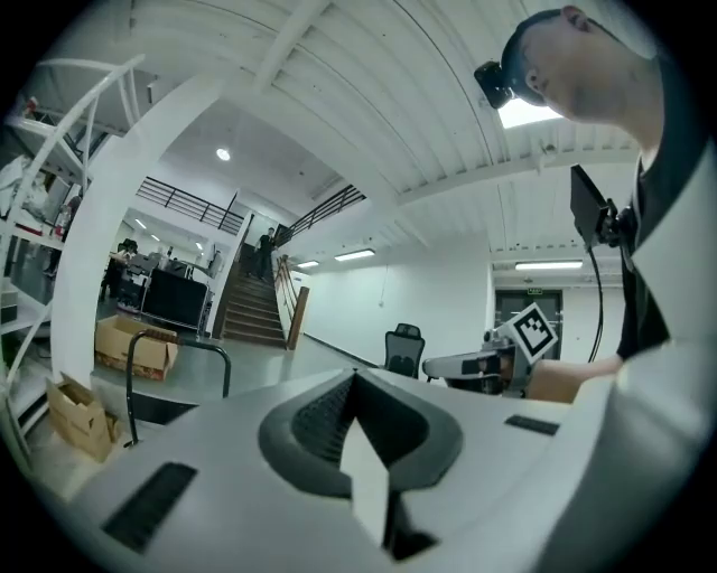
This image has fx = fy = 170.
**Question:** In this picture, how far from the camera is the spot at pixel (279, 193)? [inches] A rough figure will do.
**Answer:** 240 in

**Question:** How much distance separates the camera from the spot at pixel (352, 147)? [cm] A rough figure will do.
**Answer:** 154 cm

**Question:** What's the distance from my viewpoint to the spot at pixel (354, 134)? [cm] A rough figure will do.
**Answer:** 140 cm

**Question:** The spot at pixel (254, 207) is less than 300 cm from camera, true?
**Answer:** no

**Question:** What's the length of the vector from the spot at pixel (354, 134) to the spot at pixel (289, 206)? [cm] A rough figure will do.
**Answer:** 617 cm

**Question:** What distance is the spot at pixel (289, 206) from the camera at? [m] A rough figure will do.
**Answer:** 6.56 m

